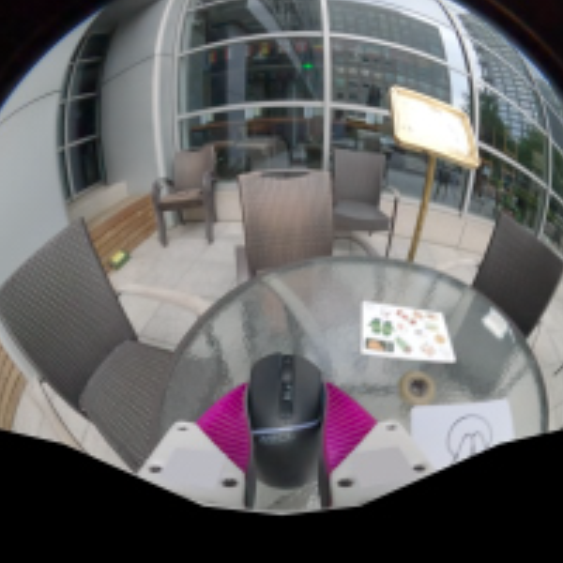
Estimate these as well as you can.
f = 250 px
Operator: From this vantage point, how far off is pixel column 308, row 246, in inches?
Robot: Pixel column 308, row 246 lies at roughly 52.4 in from the camera.
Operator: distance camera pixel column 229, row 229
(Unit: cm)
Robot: Pixel column 229, row 229 appears at a camera distance of 275.9 cm.
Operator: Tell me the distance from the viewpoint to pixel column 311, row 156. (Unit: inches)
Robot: The estimated depth of pixel column 311, row 156 from the camera is 100.9 in.
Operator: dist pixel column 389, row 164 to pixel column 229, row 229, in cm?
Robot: The direct distance between pixel column 389, row 164 and pixel column 229, row 229 works out to 202.9 cm.
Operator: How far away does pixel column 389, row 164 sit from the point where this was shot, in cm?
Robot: Pixel column 389, row 164 sits 243.1 cm from the camera.
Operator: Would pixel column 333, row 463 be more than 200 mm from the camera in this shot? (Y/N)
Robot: N
